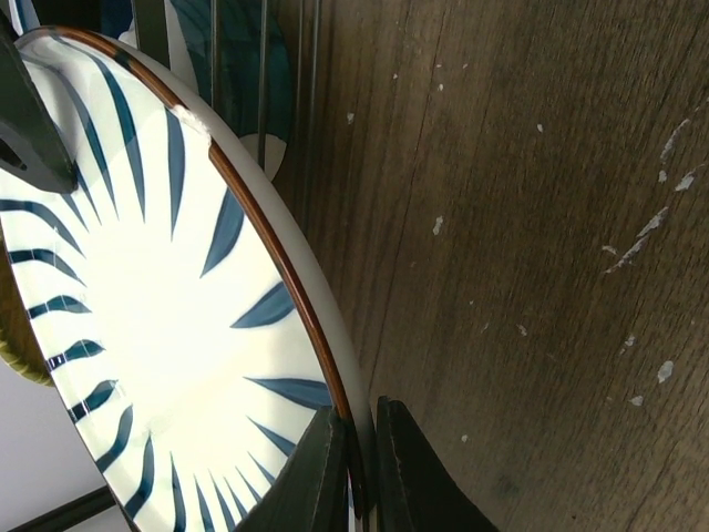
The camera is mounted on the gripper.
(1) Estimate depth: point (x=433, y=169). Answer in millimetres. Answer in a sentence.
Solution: Relative to the camera, point (x=433, y=169) sits at a depth of 201 mm.
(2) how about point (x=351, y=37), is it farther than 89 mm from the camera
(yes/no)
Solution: Yes
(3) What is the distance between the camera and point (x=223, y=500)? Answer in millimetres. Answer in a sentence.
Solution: In camera coordinates, point (x=223, y=500) has a depth of 166 mm.
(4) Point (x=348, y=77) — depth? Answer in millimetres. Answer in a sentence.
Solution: The depth of point (x=348, y=77) is 228 mm.
